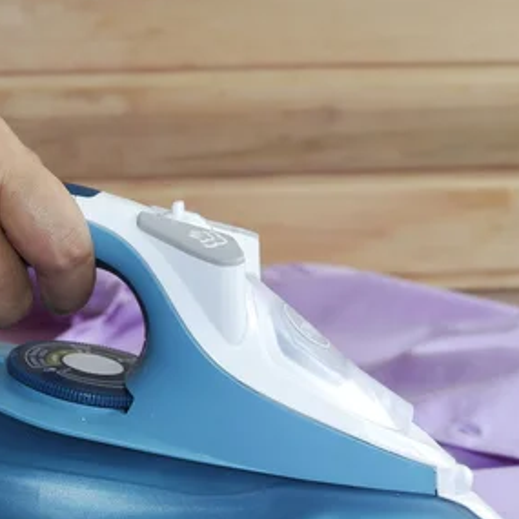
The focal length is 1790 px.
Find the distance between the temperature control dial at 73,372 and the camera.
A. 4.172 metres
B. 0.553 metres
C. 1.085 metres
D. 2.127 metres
B. 0.553 metres
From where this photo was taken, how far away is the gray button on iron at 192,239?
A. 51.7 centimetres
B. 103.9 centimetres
A. 51.7 centimetres
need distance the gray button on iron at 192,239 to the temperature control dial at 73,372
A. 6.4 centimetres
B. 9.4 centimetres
A. 6.4 centimetres
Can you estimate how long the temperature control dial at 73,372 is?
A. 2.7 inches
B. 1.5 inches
B. 1.5 inches
